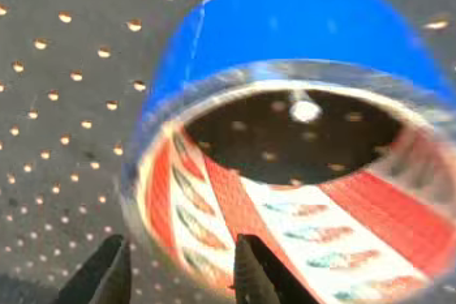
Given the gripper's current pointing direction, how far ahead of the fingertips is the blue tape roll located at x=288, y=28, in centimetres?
Around 1.9 centimetres forward.

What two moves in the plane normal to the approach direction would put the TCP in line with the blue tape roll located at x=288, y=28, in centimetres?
Roughly 2.3 centimetres right and 4.5 centimetres up.

